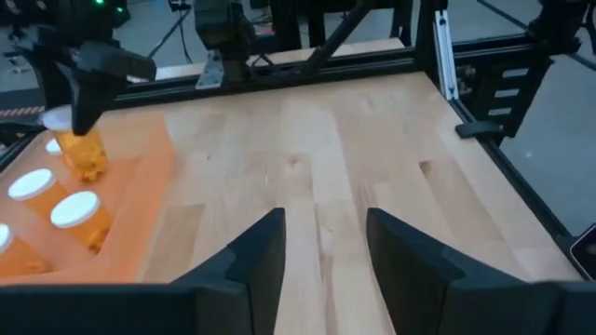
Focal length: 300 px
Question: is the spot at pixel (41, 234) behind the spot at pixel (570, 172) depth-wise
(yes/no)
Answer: No.

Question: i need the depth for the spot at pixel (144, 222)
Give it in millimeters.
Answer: Approximately 354 millimetres.

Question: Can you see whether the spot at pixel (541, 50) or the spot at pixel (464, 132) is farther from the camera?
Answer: The spot at pixel (541, 50).

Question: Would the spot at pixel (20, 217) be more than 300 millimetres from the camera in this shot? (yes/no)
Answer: Yes.

